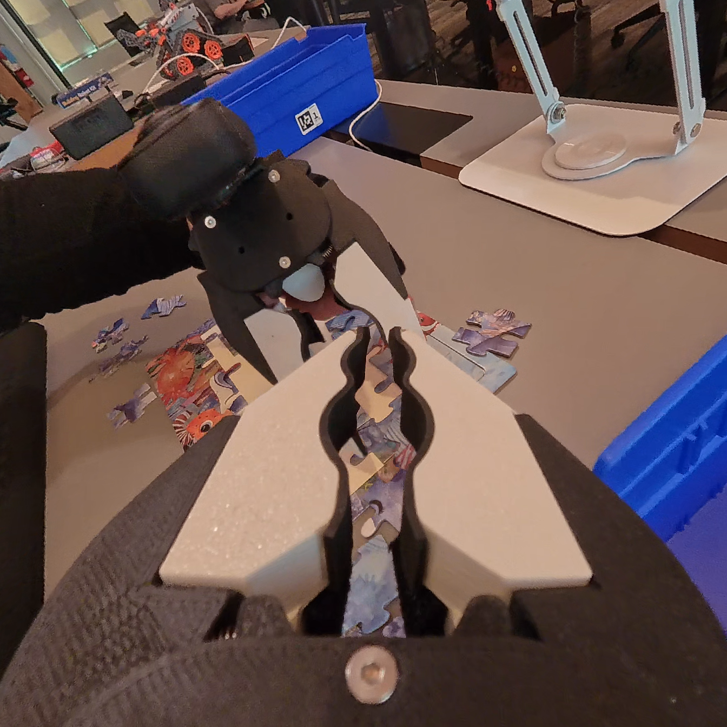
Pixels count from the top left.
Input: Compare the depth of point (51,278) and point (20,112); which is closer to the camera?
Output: Point (51,278)
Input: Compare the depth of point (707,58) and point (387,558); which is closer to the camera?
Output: Point (387,558)
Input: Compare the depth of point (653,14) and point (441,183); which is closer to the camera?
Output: Point (441,183)
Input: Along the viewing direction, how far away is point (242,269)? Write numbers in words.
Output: Two hundred thirty-two millimetres
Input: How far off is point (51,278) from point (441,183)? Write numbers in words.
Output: Three hundred eighty-one millimetres
